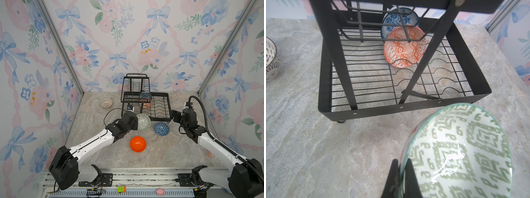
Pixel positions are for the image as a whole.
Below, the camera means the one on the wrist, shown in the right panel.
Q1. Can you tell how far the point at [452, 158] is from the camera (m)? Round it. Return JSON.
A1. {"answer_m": 0.13}

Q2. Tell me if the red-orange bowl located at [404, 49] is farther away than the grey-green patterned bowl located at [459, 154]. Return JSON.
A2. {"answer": true}

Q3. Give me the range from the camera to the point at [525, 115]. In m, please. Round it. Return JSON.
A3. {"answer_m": 0.38}

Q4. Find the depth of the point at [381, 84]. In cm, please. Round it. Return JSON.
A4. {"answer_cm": 32}

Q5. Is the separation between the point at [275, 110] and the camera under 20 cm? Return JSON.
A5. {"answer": false}

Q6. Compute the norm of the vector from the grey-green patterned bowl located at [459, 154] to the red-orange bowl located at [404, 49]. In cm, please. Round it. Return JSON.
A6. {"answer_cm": 28}

